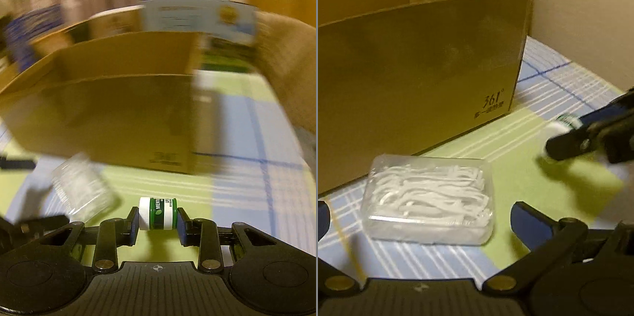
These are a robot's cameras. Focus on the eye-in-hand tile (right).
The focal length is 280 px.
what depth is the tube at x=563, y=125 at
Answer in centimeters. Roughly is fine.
Approximately 21 cm

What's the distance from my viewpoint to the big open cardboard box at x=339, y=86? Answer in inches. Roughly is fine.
Approximately 5 in

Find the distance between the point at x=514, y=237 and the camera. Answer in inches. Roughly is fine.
Approximately 8 in

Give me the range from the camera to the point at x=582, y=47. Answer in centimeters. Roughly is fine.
Approximately 83 cm

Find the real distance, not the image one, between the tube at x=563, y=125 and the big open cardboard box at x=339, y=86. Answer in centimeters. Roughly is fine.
Approximately 16 cm

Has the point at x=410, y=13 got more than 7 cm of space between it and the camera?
Yes

